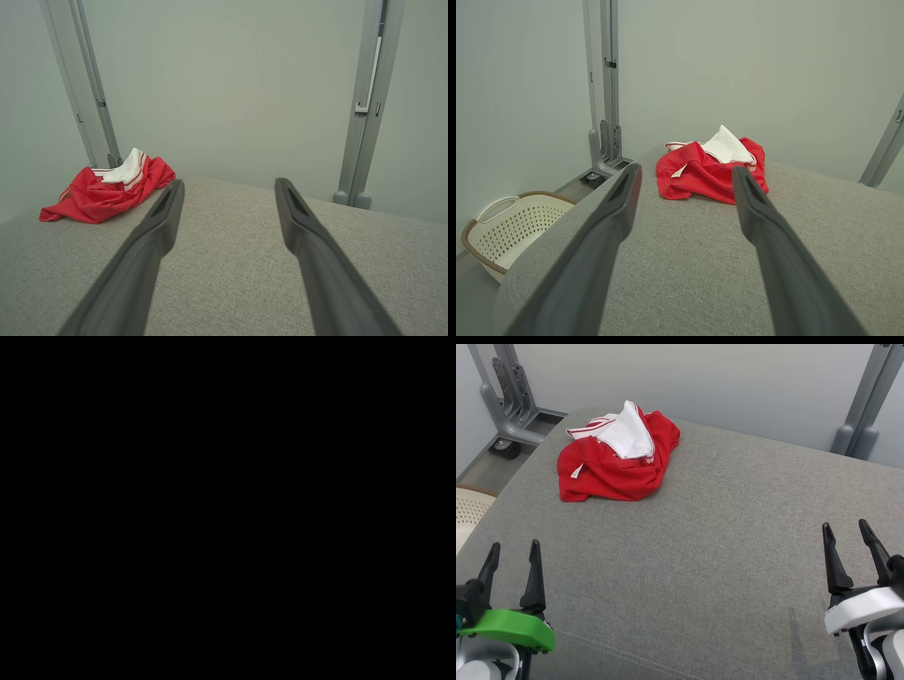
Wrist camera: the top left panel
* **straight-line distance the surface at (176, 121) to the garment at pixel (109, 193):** 43.0 cm
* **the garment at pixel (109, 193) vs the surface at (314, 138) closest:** The garment at pixel (109, 193)
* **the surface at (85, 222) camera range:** 38.1 cm
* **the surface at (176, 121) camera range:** 76.8 cm
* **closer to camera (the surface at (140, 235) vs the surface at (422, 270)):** The surface at (140, 235)
